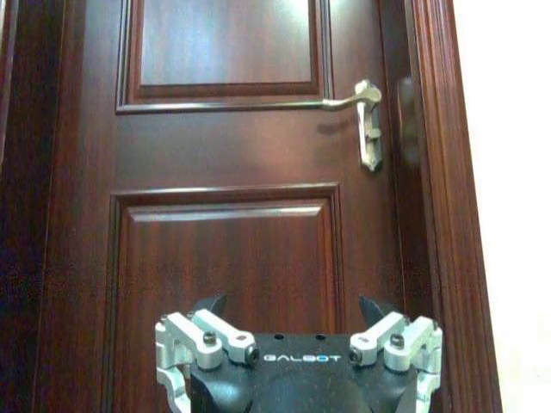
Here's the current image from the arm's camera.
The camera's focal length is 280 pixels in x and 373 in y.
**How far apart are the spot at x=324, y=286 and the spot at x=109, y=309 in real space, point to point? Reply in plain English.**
The distance of the spot at x=324, y=286 from the spot at x=109, y=309 is about 40.7 cm.

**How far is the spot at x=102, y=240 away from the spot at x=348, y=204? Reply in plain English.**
The distance from the spot at x=102, y=240 to the spot at x=348, y=204 is 48.2 cm.

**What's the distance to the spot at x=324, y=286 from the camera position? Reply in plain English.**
The spot at x=324, y=286 is at a depth of 54.8 cm.

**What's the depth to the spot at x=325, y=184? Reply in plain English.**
Judging by eye, the spot at x=325, y=184 is 57.2 cm from the camera.

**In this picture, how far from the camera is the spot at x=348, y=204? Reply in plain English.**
The camera sees the spot at x=348, y=204 at a depth of 56.8 cm.

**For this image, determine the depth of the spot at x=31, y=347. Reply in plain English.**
The spot at x=31, y=347 is at a depth of 49.0 cm.

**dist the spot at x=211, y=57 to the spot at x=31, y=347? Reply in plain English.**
The segment joining the spot at x=211, y=57 and the spot at x=31, y=347 has a length of 52.8 cm.

